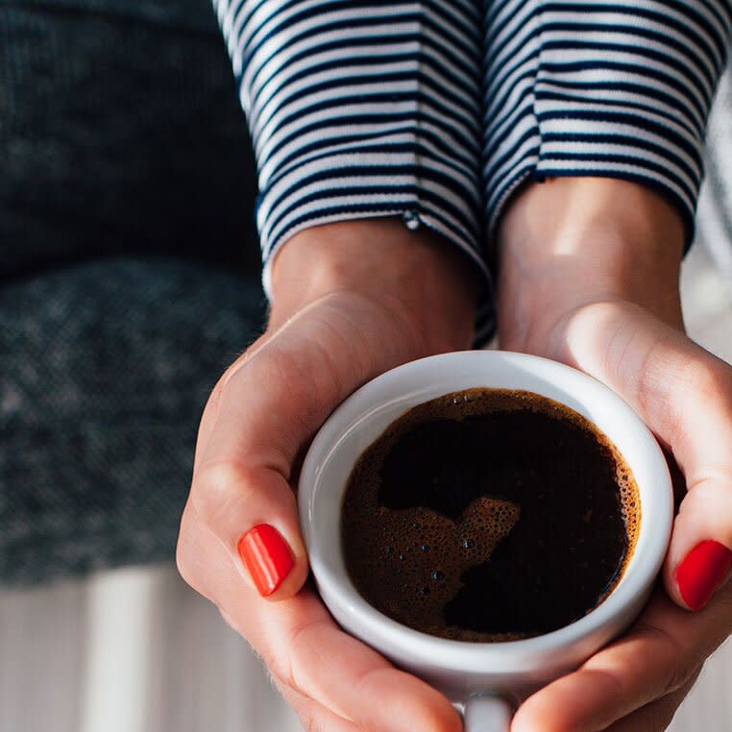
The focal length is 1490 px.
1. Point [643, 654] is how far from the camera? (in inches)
13.3
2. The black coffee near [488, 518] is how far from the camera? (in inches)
14.0
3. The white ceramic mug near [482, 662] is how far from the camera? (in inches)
12.7
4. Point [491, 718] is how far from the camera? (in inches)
12.8
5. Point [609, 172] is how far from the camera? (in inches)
16.4
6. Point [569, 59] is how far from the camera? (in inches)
16.6
